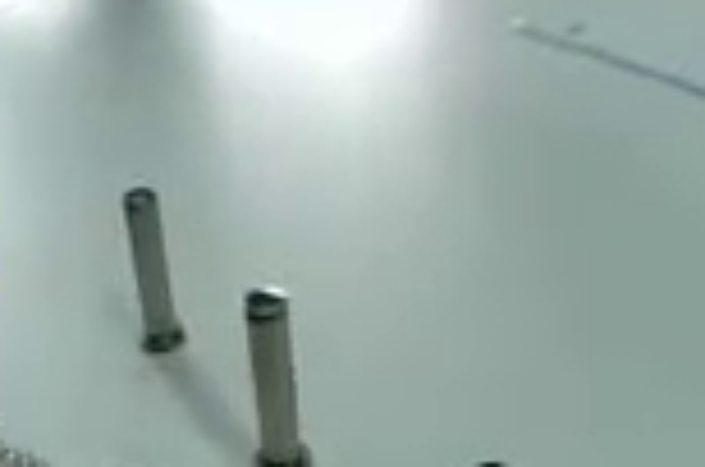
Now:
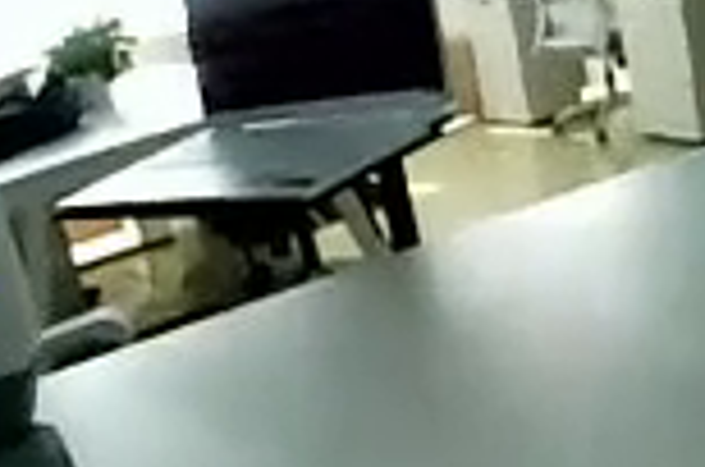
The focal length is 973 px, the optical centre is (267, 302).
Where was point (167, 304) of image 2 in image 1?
out of view
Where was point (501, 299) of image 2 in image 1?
out of view
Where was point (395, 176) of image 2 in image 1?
out of view
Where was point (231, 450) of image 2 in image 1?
out of view
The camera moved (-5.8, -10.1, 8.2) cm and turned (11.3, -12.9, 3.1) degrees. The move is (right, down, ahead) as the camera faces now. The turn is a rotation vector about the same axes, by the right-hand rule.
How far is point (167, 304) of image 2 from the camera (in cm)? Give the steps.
Match in image 1: out of view, so can't triangulate
Depth ≈ 326.3 cm
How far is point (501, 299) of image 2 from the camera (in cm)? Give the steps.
Match in image 1: out of view, so can't triangulate
Depth ≈ 73.6 cm
